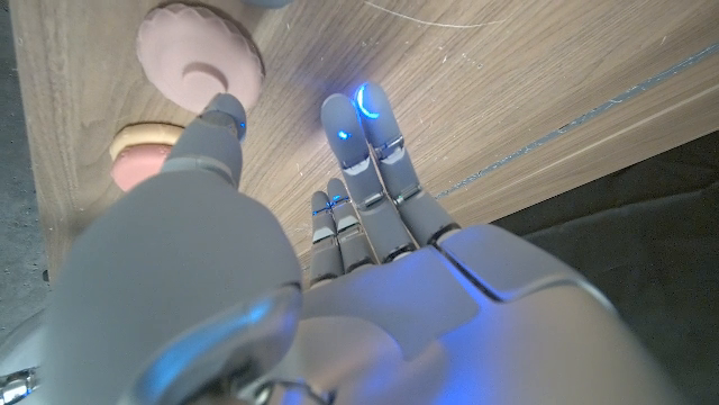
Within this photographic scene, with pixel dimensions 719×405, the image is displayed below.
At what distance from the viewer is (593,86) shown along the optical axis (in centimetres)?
26.7

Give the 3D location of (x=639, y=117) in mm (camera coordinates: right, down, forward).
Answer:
(376, -110, 331)

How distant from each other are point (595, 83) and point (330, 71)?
281mm

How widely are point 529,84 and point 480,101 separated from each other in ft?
0.155

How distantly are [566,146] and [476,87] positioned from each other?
227 mm

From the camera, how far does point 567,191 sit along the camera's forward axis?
1.693ft

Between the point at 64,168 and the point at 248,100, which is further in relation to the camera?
the point at 64,168

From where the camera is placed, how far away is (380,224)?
0.109m

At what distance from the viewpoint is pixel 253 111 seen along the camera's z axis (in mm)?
224

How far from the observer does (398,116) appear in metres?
0.258

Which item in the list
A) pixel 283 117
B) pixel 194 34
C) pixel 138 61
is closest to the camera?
pixel 194 34

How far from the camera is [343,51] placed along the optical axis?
0.190m

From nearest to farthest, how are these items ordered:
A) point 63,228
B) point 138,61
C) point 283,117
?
point 138,61
point 283,117
point 63,228

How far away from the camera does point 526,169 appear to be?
0.406 meters

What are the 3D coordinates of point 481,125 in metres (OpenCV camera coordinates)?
(0.148, -0.089, 0.292)

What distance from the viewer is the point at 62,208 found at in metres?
0.296

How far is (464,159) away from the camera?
348 mm

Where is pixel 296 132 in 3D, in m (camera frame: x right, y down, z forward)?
(-0.059, -0.071, 0.254)

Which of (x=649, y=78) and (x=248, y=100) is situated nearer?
(x=248, y=100)

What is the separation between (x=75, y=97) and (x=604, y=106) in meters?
0.521

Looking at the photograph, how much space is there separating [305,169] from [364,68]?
139 mm

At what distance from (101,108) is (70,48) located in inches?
1.85

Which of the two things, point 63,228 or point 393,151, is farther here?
point 63,228
